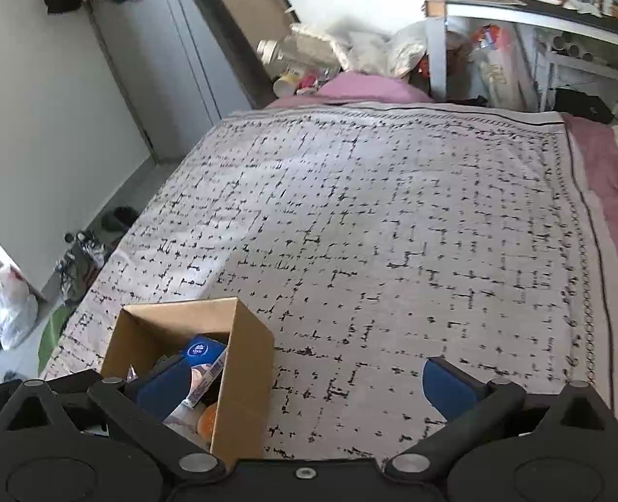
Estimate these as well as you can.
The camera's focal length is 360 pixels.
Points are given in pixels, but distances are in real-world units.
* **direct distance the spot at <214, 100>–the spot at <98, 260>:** 80.6 cm.
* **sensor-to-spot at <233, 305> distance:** 32.6 cm.
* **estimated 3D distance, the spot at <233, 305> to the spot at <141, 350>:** 14.4 cm.
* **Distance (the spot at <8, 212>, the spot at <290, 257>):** 127.1 cm.
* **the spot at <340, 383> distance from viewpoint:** 33.5 cm.
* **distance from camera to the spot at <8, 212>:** 103.3 cm.
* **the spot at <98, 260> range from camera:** 124.6 cm.
